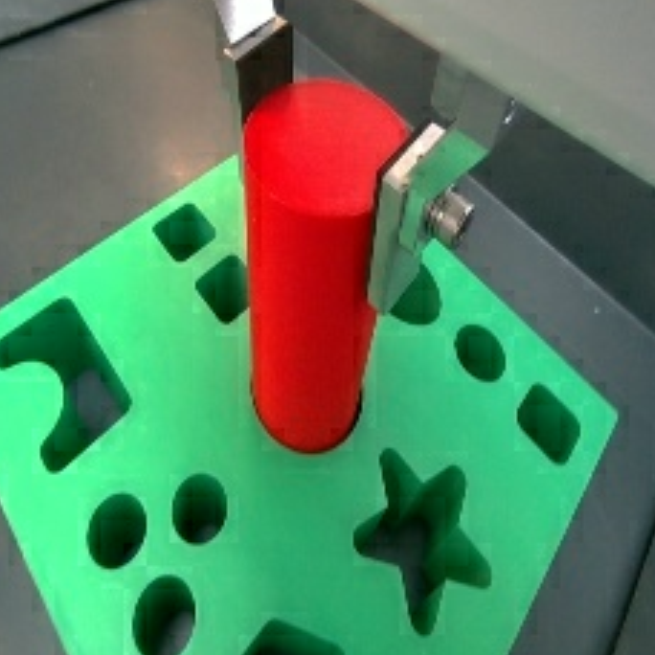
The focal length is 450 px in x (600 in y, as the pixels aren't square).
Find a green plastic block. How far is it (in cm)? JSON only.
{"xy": [107, 409], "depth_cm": 24.6}
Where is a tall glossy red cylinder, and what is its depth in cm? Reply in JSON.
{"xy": [314, 150], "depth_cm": 13.2}
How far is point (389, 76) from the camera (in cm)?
40.0
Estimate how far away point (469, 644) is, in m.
0.165
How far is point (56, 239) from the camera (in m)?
0.301
